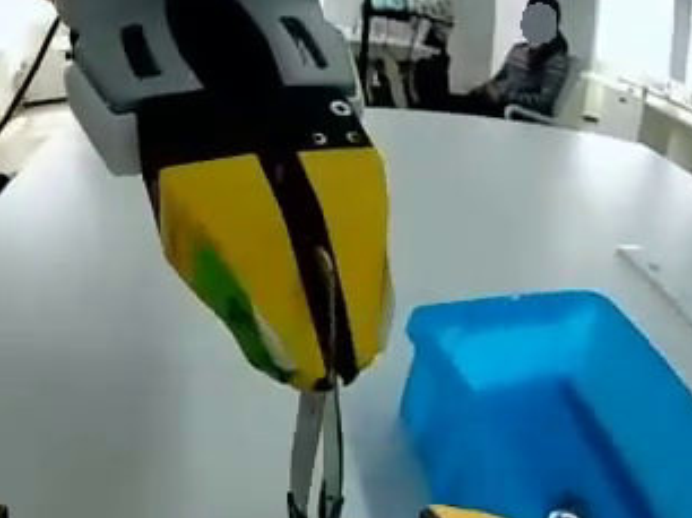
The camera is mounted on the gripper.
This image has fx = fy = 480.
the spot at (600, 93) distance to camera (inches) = 115.8
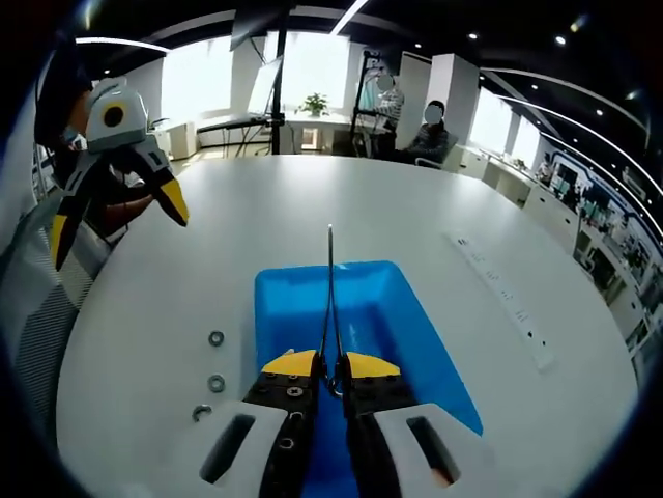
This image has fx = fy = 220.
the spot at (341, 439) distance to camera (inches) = 4.4
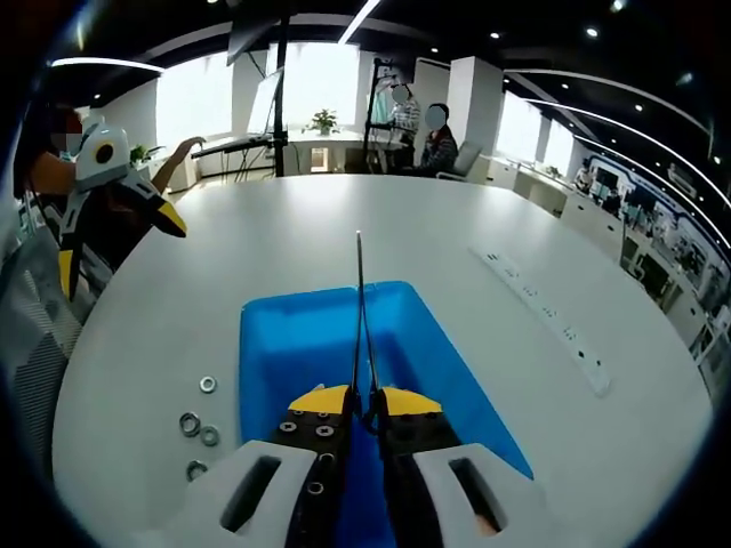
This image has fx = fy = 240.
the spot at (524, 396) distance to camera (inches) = 6.1
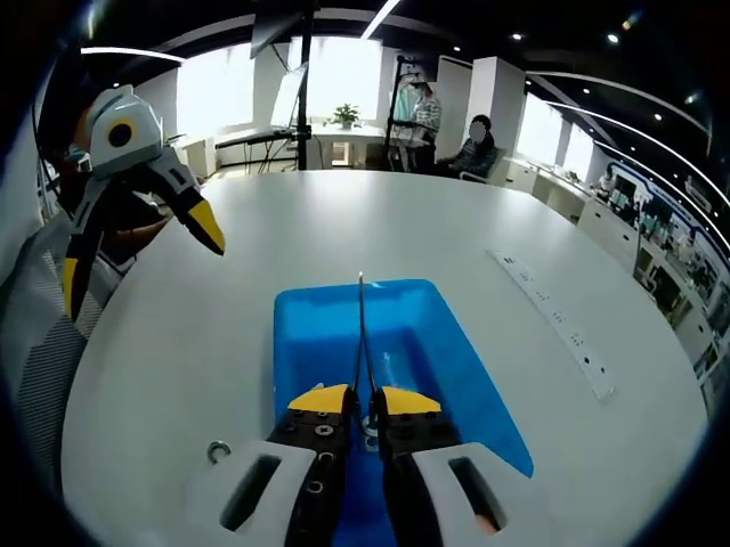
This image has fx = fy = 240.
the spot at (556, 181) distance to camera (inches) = 81.1
